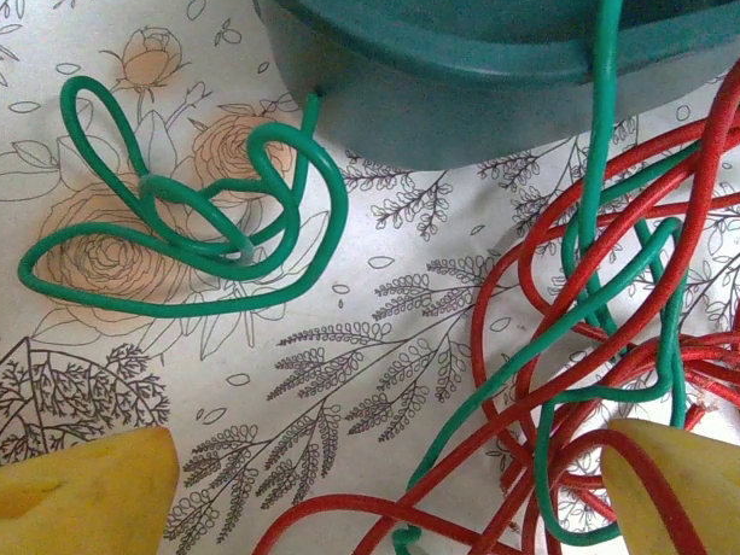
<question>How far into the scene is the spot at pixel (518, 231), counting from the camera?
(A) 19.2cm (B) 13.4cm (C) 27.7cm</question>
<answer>(B)</answer>
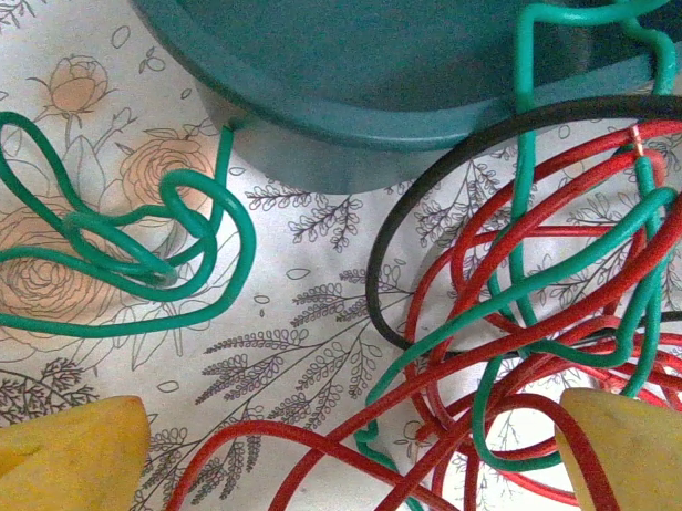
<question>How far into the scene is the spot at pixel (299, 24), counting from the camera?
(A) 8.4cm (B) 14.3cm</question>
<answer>(B)</answer>
